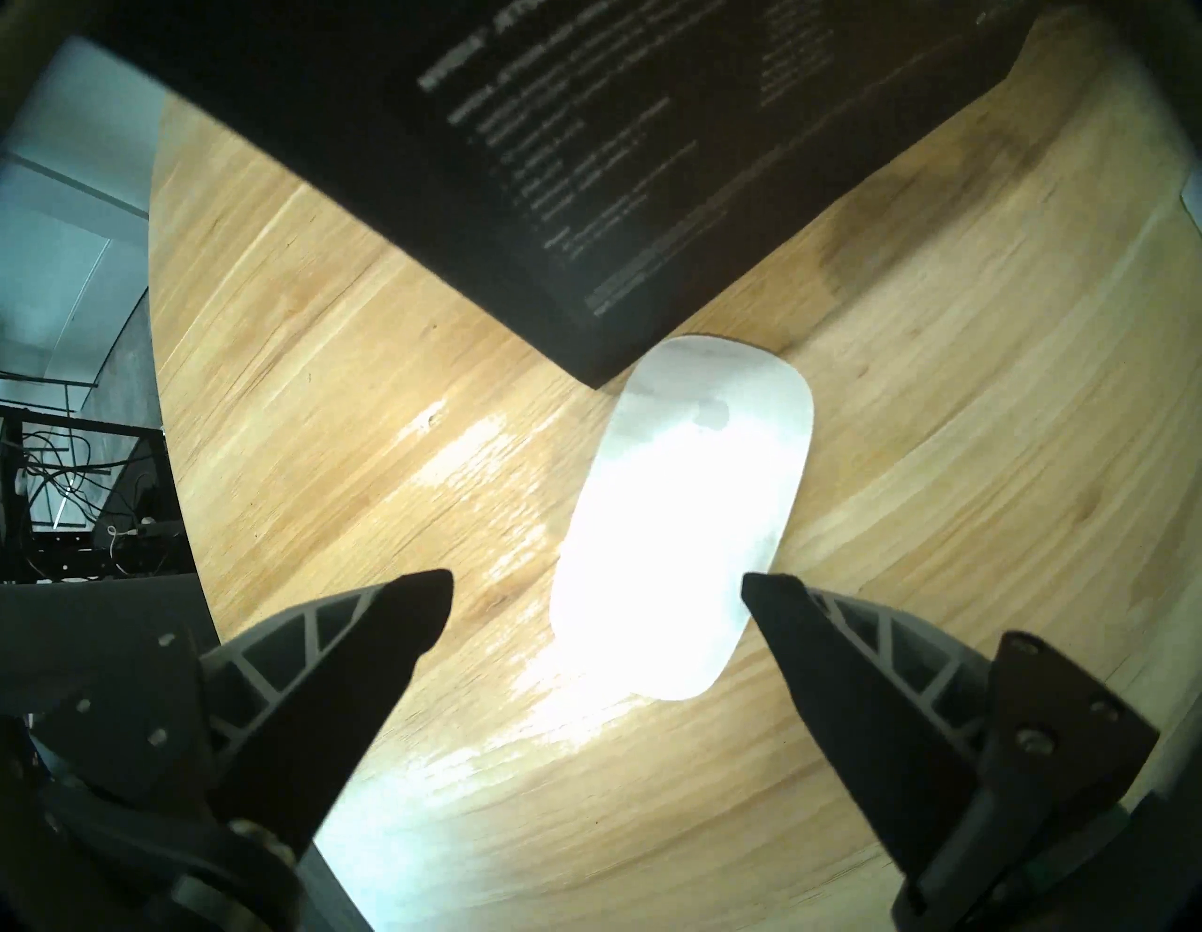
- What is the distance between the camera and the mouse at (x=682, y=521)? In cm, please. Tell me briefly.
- Along the camera's viewing axis, the mouse at (x=682, y=521) is 12.9 cm out.
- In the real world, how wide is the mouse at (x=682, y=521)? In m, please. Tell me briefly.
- Side to side, the width of the mouse at (x=682, y=521) is about 0.058 m.
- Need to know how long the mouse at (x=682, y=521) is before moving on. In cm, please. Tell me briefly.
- The length of the mouse at (x=682, y=521) is about 11.0 cm.
